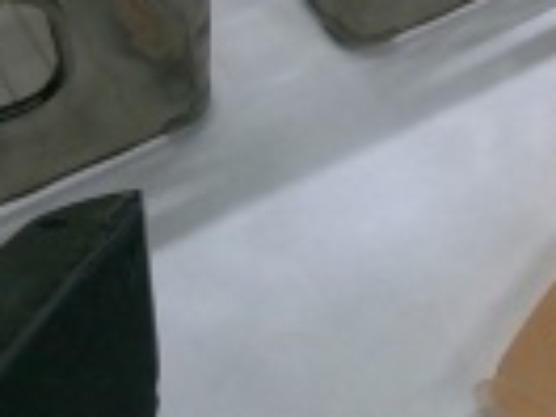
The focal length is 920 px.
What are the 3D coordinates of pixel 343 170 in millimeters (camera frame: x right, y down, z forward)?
(16, -9, 215)

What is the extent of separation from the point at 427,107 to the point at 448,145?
0.012m

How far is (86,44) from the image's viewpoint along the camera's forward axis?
17.6 cm

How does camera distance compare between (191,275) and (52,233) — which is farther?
(191,275)

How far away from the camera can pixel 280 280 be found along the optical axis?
0.659 feet

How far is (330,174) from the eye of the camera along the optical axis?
0.703ft

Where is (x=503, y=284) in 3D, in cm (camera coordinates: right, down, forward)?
(5.1, 1.7, 20.1)

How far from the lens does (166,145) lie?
217mm

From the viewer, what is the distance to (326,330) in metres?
0.195

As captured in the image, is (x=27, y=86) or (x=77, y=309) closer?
(x=77, y=309)

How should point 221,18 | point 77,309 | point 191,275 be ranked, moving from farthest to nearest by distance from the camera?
point 221,18, point 191,275, point 77,309

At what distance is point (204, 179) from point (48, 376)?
0.447 feet

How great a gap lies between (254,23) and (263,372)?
9.2cm

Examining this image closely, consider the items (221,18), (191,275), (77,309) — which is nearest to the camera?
(77,309)

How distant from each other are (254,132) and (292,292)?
0.042 meters

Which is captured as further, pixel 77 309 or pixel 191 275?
pixel 191 275

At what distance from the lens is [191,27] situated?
18.9 cm

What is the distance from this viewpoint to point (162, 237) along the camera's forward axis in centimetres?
20.5

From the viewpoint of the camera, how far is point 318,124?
22.1 cm

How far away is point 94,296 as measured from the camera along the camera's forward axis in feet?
0.283

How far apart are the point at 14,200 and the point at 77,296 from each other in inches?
5.09

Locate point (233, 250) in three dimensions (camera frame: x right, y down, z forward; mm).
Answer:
(-9, 9, 204)

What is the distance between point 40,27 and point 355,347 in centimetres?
10.9
